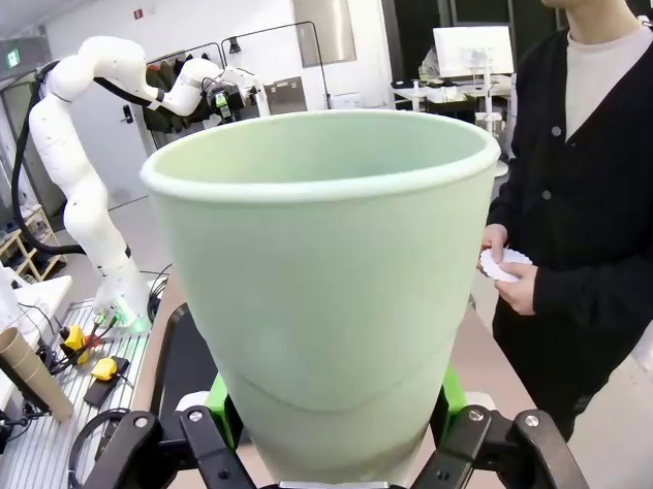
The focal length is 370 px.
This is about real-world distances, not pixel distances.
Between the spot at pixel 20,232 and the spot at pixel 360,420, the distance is 343.9 centimeters.
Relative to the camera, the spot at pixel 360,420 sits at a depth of 8.5 centimeters.
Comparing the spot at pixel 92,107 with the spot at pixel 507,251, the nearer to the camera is the spot at pixel 507,251.
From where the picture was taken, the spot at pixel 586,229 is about 46.6 centimeters away.
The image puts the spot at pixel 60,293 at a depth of 103.0 centimeters.
